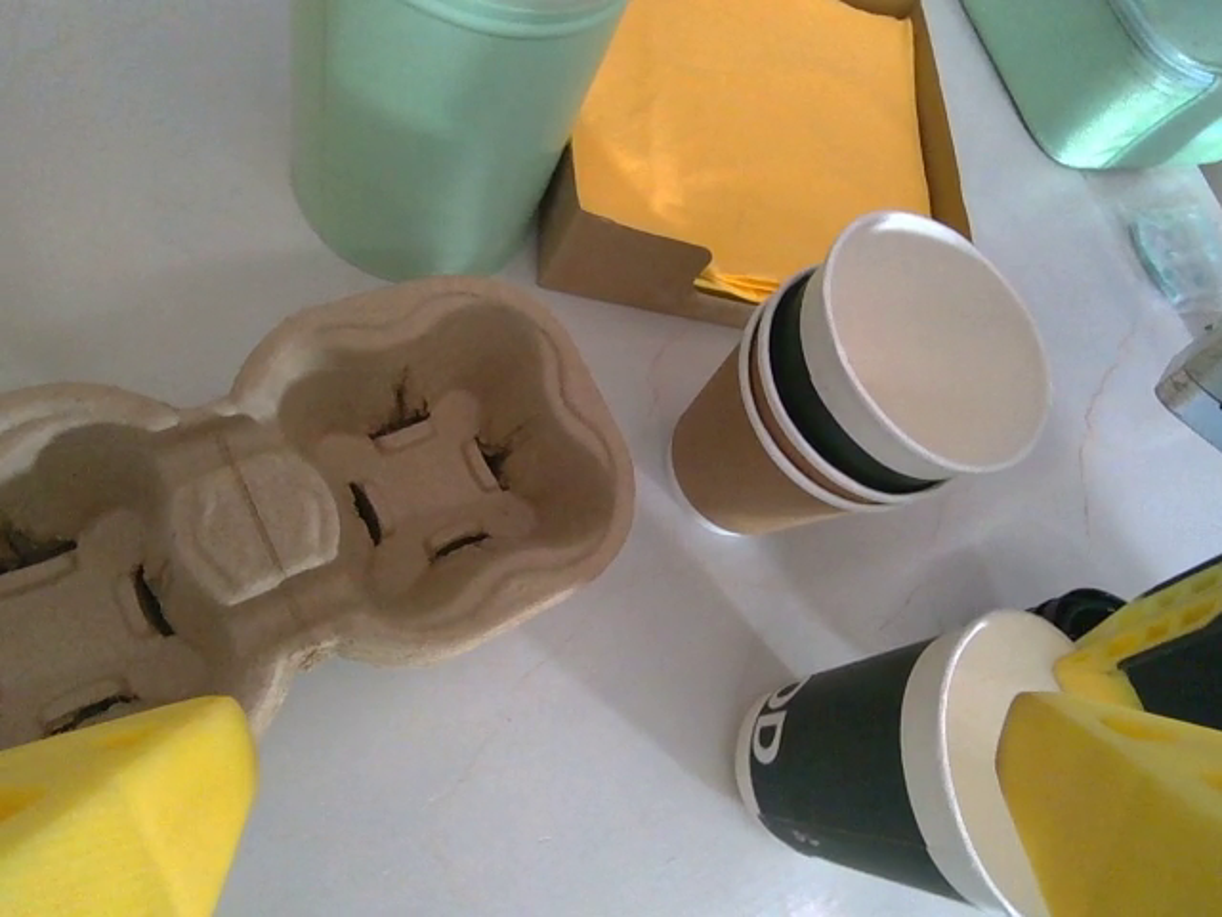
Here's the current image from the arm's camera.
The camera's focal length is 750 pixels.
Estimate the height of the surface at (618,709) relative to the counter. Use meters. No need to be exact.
0.00 m
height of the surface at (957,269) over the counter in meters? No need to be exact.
0.13 m
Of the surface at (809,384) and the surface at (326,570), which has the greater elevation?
the surface at (809,384)
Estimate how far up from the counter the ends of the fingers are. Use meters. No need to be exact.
0.19 m
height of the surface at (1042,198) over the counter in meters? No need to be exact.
0.00 m
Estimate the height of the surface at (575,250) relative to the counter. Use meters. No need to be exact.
0.03 m
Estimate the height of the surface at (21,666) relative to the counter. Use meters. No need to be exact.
0.04 m
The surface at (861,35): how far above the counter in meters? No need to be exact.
0.05 m
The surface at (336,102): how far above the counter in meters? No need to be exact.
0.08 m
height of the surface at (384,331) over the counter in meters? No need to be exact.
0.08 m
